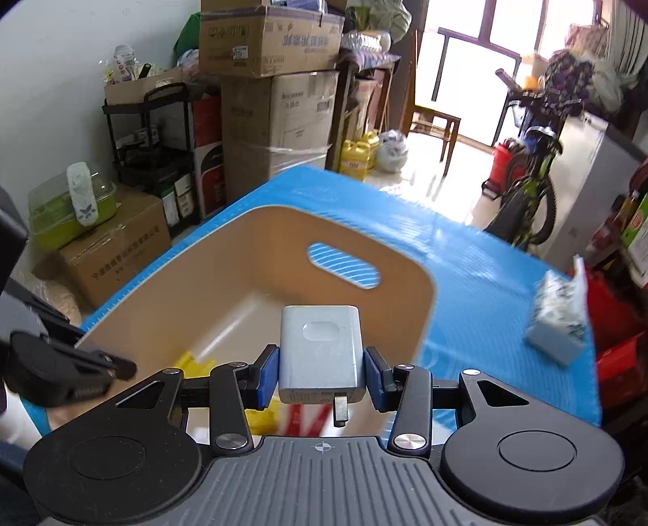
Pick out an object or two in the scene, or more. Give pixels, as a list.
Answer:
- bin [421, 320]

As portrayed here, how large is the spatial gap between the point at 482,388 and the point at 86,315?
3.613 feet

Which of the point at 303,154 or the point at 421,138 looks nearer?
the point at 303,154

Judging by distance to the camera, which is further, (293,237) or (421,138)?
(421,138)

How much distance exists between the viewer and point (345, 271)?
16.38 inches

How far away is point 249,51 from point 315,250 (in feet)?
2.189

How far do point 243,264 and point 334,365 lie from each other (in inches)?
8.98

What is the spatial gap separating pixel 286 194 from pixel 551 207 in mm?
1257

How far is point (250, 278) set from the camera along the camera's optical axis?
0.343m

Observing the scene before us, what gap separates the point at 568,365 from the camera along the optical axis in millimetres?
328

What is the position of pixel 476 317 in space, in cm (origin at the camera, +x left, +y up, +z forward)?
(-21.2, -4.5, 38.1)

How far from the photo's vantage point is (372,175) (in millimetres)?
1647

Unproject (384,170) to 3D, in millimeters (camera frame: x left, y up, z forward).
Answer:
(-369, 696, 1719)

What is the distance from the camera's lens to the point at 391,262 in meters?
0.279

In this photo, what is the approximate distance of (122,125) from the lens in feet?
2.917

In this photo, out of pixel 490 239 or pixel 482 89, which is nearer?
pixel 490 239

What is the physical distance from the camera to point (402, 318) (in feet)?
0.946

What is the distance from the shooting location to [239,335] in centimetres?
32.2
